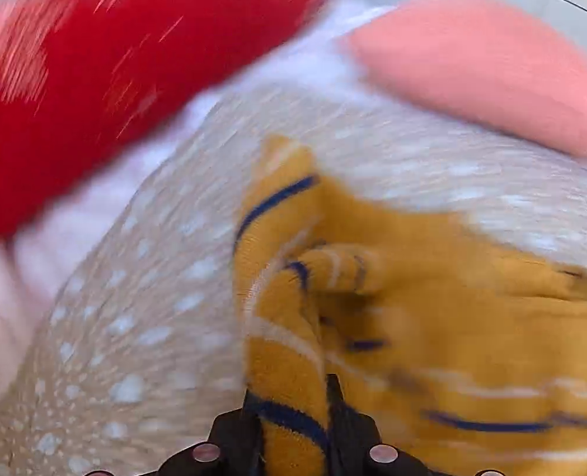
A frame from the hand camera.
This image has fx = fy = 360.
The surface at (x=200, y=325) or the surface at (x=516, y=401), which one's closer? Use a full sentence. -> From the camera's viewpoint, the closer of the surface at (x=516, y=401) and the surface at (x=200, y=325) is the surface at (x=516, y=401).
Compute the depth of the surface at (x=506, y=339) in camera coordinates. Tell me briefly. -> The depth at the surface at (x=506, y=339) is 182 mm.
How long would a straight line from the surface at (x=414, y=468) to the surface at (x=506, y=339) be? Use a full sentence. -> In the real scene, the surface at (x=414, y=468) and the surface at (x=506, y=339) are separated by 155 mm, point to point.
Estimate the camera's range to the surface at (x=496, y=36). Use a full sentence. -> Judging by eye, the surface at (x=496, y=36) is 315 mm from the camera.
What distance is the surface at (x=414, y=468) from the camera at? Use a full sentence. -> The estimated depth of the surface at (x=414, y=468) from the camera is 65 mm.
